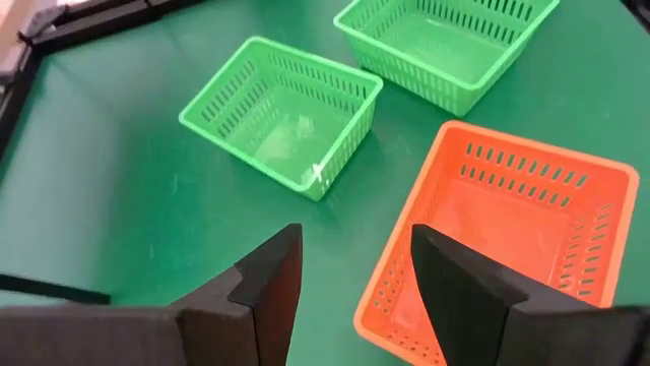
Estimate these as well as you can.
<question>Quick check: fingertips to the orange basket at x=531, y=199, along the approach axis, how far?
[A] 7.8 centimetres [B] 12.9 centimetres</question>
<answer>[B]</answer>
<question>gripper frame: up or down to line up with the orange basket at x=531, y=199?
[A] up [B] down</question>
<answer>[B]</answer>
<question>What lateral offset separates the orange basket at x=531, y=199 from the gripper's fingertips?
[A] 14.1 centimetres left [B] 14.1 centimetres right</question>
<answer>[B]</answer>
